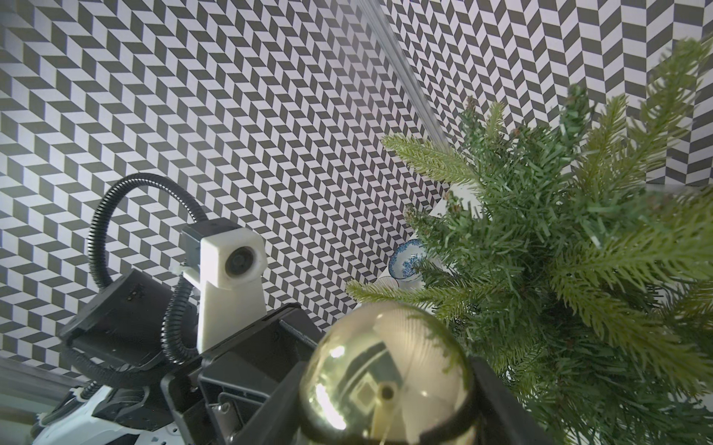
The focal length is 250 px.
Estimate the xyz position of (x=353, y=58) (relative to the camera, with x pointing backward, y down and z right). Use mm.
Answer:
(-653, -414, -29)

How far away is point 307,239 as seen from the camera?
0.707 metres

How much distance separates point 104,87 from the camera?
454mm

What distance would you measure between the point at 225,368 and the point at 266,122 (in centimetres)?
56.1

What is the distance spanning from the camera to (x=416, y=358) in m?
0.069

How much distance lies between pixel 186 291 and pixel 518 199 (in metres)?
0.227

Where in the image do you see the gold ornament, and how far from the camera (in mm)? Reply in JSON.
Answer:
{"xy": [386, 365], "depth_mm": 67}

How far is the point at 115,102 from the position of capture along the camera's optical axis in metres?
0.465

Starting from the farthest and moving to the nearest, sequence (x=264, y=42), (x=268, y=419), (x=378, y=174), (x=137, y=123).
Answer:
(x=378, y=174) > (x=264, y=42) > (x=137, y=123) > (x=268, y=419)

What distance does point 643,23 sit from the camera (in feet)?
1.096

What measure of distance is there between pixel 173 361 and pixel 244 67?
0.577 meters

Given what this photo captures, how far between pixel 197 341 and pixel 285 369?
6.8 centimetres

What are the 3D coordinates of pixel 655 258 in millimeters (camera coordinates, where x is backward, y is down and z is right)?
(-107, 12, 125)

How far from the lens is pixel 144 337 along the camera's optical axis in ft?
0.653

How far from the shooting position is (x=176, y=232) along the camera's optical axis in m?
0.566

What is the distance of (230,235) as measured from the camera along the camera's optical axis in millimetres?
164

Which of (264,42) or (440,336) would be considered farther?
(264,42)

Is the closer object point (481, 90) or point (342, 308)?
point (481, 90)
